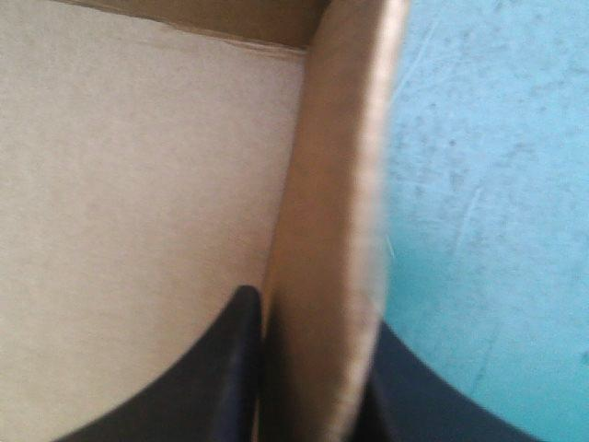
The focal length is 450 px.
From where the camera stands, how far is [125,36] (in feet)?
0.53

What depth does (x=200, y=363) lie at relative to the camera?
8.2 centimetres

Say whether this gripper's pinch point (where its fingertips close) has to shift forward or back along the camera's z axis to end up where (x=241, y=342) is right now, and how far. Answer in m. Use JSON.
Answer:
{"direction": "back", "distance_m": 0.033}

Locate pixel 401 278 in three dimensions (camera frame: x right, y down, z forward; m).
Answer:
(0.039, 0.028, 0.163)

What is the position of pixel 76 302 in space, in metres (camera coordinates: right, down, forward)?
(-0.081, 0.038, 0.171)

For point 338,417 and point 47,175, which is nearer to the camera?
point 338,417

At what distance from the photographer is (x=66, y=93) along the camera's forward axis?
0.544 ft

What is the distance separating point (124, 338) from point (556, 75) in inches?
6.98

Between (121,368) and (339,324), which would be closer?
(339,324)

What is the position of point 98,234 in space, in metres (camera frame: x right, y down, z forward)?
(-0.072, 0.013, 0.169)

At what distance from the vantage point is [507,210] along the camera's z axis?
158 millimetres

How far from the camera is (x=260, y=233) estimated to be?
0.16 meters

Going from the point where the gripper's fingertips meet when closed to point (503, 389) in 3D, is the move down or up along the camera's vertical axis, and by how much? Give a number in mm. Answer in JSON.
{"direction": "down", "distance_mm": 35}

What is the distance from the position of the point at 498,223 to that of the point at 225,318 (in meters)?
0.11

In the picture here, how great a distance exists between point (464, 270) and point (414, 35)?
0.08 m

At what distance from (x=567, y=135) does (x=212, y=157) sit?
122mm

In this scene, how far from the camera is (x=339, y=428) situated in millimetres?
86

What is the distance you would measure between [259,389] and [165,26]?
0.407 ft

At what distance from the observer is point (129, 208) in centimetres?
16.7

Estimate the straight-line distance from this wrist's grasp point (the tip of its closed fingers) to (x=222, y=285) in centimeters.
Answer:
5.2

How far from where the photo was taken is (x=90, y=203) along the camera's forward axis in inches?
6.61

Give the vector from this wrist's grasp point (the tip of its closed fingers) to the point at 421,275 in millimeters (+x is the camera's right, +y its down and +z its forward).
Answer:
(44, -5, 40)

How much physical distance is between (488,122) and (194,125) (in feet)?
0.34

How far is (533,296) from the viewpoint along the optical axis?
0.16 m
